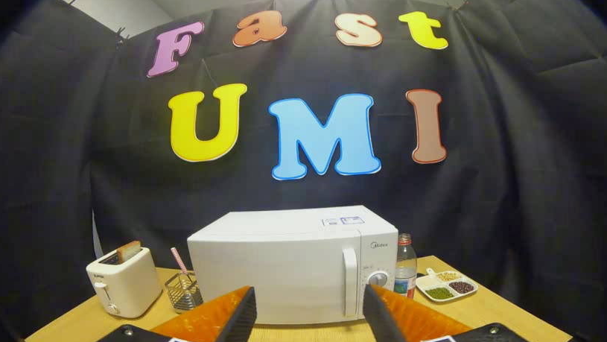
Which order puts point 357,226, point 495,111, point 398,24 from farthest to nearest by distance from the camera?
1. point 398,24
2. point 495,111
3. point 357,226

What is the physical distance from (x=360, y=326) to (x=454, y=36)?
123.2 centimetres

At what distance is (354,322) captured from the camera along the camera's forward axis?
1.368 feet

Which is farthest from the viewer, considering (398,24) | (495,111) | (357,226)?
(398,24)

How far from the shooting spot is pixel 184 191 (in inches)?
31.19

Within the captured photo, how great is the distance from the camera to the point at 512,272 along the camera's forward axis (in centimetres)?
57.3

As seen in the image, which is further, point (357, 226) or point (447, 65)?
point (447, 65)

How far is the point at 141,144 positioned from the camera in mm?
803

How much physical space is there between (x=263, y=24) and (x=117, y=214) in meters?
1.07

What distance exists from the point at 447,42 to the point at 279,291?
3.811ft

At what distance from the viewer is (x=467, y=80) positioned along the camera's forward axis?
728mm

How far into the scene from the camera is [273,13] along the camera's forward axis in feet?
2.71

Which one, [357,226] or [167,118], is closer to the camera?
[357,226]

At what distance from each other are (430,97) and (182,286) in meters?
1.04

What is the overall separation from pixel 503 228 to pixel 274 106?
96.8cm

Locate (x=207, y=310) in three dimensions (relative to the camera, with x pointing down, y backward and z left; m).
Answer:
(0.083, -0.101, 0.052)

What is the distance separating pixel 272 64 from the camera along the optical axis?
0.81 m

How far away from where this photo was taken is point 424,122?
754 millimetres

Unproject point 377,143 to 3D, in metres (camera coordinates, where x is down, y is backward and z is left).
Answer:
(-0.106, -0.765, -0.238)

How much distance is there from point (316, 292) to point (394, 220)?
1.488 ft

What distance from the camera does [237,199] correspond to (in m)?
0.79

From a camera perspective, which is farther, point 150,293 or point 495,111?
point 495,111

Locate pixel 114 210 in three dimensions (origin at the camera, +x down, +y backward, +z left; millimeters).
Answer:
(162, -780, 794)
